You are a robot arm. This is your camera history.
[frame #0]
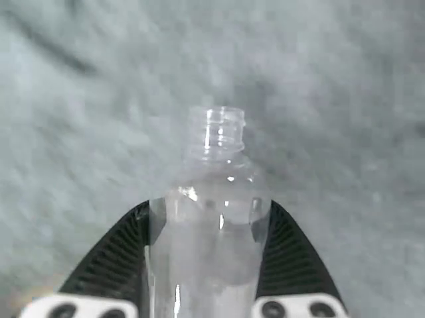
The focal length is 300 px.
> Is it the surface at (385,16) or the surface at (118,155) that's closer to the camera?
the surface at (385,16)
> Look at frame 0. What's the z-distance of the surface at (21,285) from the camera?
approximately 16.3 cm
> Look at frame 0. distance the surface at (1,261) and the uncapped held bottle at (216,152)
approximately 13.3 cm
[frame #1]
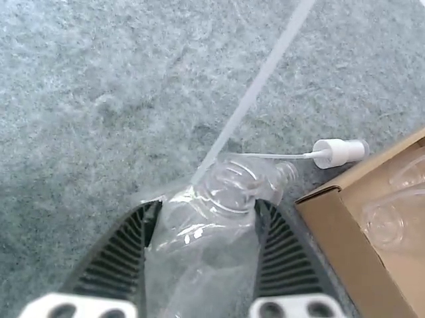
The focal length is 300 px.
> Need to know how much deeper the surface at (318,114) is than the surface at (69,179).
approximately 6.6 cm
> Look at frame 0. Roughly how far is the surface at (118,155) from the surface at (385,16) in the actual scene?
approximately 11.3 cm
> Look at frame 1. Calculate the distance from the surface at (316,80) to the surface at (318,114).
approximately 3.5 cm
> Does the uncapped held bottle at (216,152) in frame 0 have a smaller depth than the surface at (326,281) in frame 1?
no
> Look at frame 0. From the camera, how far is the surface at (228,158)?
approximately 11.6 cm
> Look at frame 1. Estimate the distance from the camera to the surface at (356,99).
approximately 27.5 cm
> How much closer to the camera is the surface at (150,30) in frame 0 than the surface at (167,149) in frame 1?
10.5 cm
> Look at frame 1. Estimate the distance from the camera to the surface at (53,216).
approximately 18.1 cm
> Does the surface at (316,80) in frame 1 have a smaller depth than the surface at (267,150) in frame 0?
no
